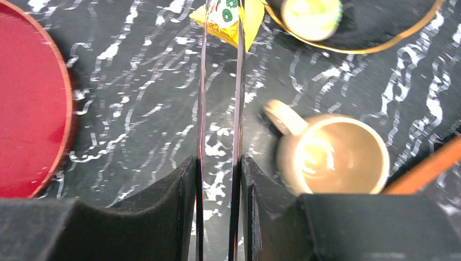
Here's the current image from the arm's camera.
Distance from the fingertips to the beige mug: 197mm.
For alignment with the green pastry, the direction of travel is right.
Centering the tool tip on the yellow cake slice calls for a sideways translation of 5mm to the right.
